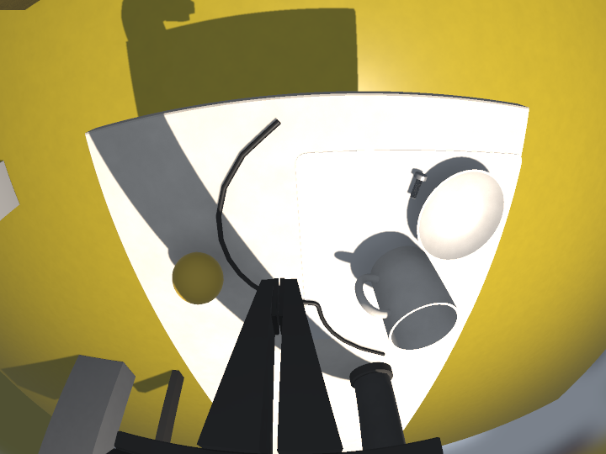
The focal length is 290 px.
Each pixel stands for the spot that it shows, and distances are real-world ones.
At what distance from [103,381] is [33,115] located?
5.508 ft

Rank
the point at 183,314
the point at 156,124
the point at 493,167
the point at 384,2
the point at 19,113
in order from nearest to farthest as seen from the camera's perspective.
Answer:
the point at 156,124, the point at 493,167, the point at 183,314, the point at 384,2, the point at 19,113

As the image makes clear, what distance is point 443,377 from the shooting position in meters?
1.882

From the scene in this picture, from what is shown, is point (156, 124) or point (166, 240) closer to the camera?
point (156, 124)

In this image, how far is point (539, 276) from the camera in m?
1.362

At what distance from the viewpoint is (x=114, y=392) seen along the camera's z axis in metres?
1.436

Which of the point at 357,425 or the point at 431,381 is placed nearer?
the point at 431,381

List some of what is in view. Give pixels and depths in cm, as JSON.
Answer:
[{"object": "bowl", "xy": [461, 215], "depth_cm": 35.1}, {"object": "bolt", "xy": [417, 183], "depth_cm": 31.8}, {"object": "mug", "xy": [407, 293], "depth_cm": 31.1}, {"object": "ball", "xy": [198, 277], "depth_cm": 32.1}]

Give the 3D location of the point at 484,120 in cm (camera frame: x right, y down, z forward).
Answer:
(21.6, -12.7, 28.8)

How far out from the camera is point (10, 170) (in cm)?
88.1

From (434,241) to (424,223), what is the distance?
0.122 ft

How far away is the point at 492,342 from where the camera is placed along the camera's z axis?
66.39 inches

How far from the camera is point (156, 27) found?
699mm

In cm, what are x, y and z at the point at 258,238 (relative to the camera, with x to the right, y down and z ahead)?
(-5.5, 1.4, 36.3)

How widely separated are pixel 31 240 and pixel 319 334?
1.606 m

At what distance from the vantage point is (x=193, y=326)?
45.2 cm

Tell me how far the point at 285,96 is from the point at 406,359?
53.0 centimetres

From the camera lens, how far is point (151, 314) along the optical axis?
135.9 centimetres
